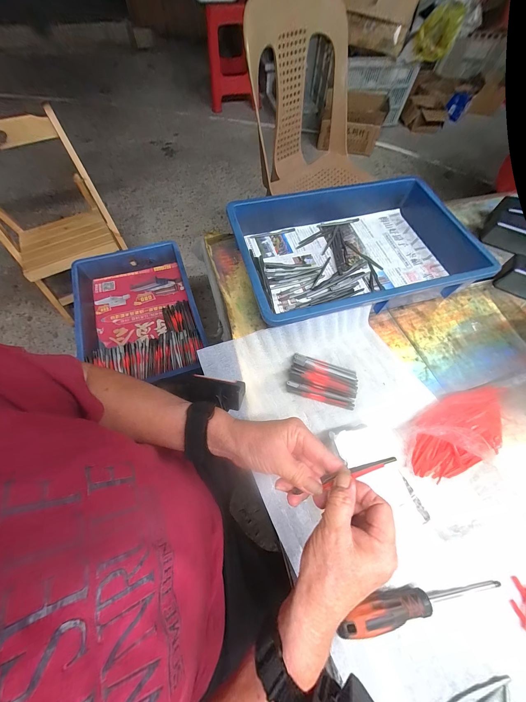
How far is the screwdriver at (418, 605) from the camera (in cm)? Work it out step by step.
Opposite edges: (343, 639), (494, 580)
True size across the view ≈ 18.2 cm
Apparent size = sqrt((494 - 343)^2 + (639 - 580)^2) = 162 px
Focal length ≈ 260 px
Distance from the camera = focal length * true size / apparent size = 260 * 18.2 / 162 = 29.2 cm
